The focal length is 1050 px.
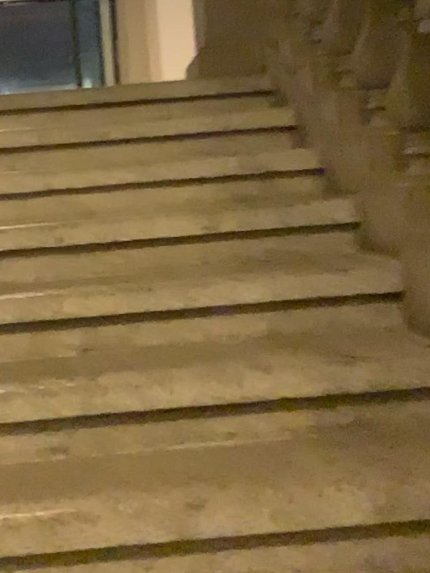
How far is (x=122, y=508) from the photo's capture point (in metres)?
1.82

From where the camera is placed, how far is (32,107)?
355 centimetres

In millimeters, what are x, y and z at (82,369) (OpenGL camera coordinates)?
(-283, -178, -2255)

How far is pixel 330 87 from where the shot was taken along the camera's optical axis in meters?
3.22

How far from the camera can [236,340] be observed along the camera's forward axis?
2.36 metres

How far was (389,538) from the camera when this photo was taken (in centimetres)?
186

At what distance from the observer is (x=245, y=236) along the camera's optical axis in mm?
2795

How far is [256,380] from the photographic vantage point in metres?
2.21

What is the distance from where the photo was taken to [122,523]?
1.79 metres

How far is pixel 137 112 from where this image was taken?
3.54 metres

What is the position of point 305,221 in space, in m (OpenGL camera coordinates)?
(0.24, 0.18, -2.85)

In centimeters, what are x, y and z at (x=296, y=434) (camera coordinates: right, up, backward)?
(15, -28, -208)
